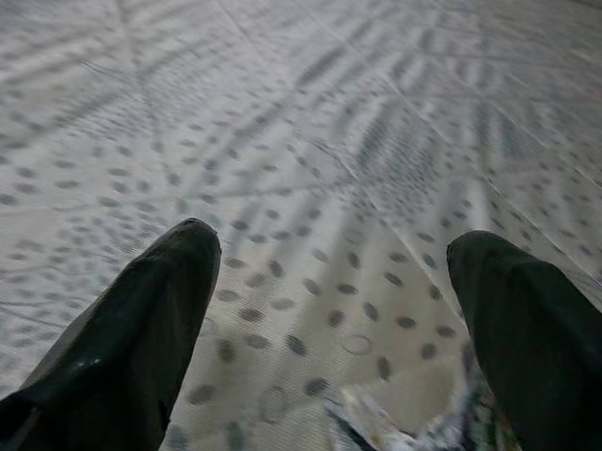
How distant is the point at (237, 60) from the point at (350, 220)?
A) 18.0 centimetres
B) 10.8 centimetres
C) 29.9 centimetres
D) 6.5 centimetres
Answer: A)
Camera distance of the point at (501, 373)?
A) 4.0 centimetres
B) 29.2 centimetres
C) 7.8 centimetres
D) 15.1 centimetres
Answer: C)
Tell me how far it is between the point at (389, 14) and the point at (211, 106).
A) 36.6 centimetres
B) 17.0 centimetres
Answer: A)
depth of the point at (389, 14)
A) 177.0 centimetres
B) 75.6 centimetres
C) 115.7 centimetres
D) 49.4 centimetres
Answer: D)
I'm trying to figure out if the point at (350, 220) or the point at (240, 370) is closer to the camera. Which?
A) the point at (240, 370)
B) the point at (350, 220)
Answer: A)
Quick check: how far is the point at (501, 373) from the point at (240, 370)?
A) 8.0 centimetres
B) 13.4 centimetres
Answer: A)
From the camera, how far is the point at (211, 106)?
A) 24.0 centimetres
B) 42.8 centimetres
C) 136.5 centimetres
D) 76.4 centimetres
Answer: A)
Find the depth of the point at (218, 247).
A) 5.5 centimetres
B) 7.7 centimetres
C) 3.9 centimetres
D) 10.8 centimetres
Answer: D)
